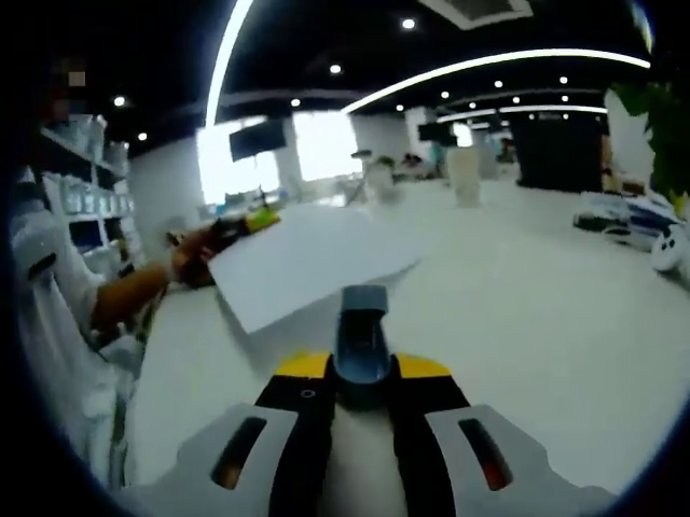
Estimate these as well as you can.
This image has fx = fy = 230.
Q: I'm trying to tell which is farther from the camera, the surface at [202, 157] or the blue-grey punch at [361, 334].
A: surface at [202, 157]
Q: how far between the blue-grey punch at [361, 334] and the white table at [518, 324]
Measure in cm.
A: 10.8
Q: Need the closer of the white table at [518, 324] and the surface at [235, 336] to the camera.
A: white table at [518, 324]
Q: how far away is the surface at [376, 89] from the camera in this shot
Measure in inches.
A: 176.1
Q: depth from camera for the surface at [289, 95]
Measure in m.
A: 3.686
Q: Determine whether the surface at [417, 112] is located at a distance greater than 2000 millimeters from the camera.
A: Yep.
